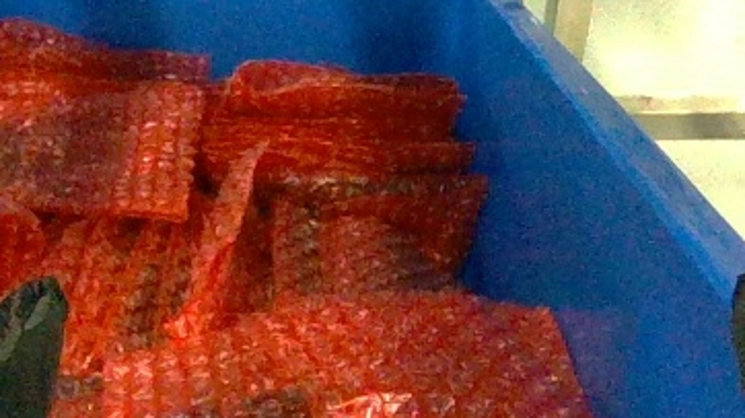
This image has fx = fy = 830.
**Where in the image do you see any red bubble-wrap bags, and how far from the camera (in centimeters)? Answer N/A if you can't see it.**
[223, 293], 33 cm

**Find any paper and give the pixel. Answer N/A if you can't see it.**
N/A

